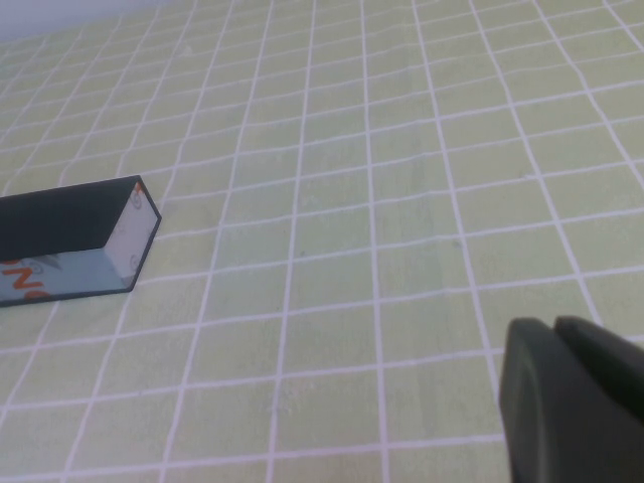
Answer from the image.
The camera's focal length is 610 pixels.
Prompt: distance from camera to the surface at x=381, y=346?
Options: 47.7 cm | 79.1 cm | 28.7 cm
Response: 28.7 cm

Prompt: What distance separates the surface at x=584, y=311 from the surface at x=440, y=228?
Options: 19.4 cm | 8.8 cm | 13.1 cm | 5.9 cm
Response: 8.8 cm

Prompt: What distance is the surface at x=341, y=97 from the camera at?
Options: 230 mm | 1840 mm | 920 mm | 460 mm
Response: 460 mm

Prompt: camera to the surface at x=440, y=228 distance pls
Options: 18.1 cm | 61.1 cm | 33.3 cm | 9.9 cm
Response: 33.3 cm

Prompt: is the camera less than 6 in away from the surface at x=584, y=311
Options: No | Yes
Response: No

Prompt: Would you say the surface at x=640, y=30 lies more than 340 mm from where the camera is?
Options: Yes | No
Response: Yes

